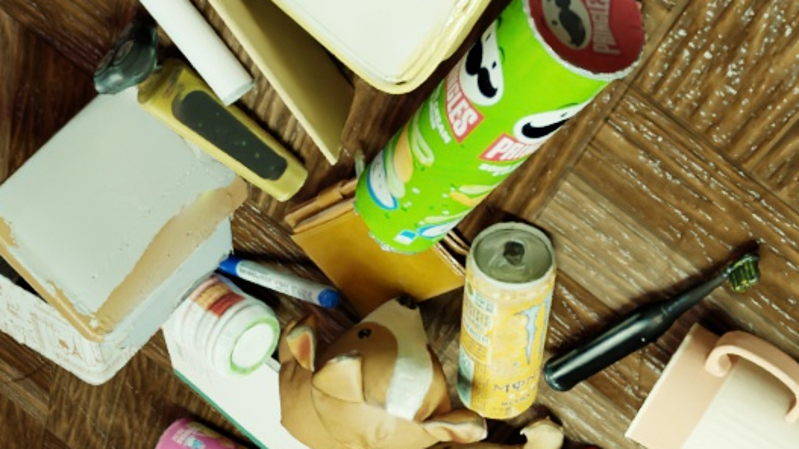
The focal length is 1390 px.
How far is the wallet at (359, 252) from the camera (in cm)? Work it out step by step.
Opposite edges: (326, 190), (421, 301)
True size parallel to the image plane ≈ 10.3 cm
Size in the image = √((421 − 326)² + (301 − 190)²) = 146 px
Distance from the camera = focal length × true size ÷ size in the image = 1390 × 10.3 ÷ 146 = 98.1 cm
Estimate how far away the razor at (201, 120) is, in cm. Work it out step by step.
Opposite edges: (116, 40), (288, 200)
True size parallel to the image plane ≈ 16.6 cm
Size in the image = √((288 − 116)² + (200 − 40)²) = 235 px
Distance from the camera = focal length × true size ÷ size in the image = 1390 × 16.6 ÷ 235 = 98.2 cm
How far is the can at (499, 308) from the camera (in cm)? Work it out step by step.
Opposite edges: (514, 221), (494, 419)
True size parallel to the image plane ≈ 13.5 cm
Size in the image = √((514 − 494)² + (419 − 221)²) = 199 px
Distance from the camera = focal length × true size ÷ size in the image = 1390 × 13.5 ÷ 199 = 94.3 cm
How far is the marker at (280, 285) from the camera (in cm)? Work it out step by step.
Opposite edges: (223, 259), (341, 302)
True size parallel to the image plane ≈ 9.8 cm
Size in the image = √((341 − 223)² + (302 − 259)²) = 126 px
Distance from the camera = focal length × true size ÷ size in the image = 1390 × 9.8 ÷ 126 = 108.1 cm
